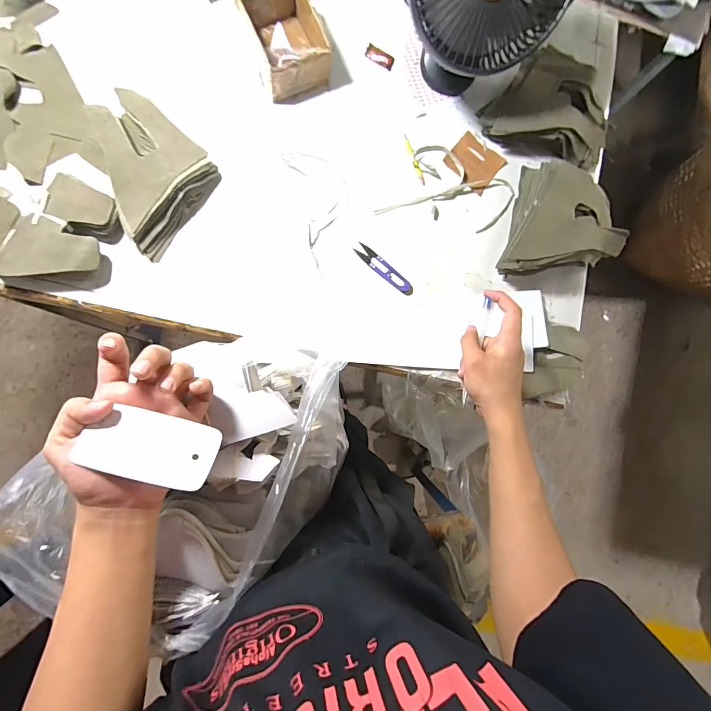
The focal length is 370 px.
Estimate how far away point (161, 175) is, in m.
0.496
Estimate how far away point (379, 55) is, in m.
0.600
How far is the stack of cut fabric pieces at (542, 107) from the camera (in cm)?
58.9
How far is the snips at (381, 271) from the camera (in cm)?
56.6
